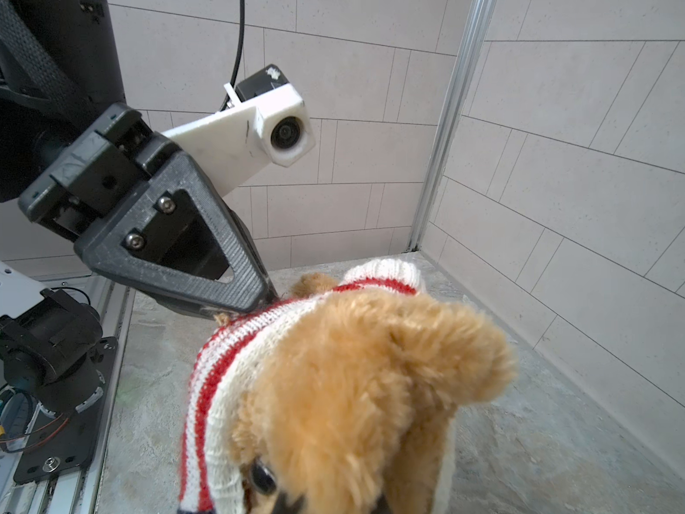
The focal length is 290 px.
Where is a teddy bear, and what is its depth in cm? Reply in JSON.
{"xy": [334, 382], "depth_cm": 7.5}
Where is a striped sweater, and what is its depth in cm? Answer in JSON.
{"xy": [238, 347], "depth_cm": 9.9}
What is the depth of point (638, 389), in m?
0.457
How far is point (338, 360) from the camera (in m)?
0.077
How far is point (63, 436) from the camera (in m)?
0.363
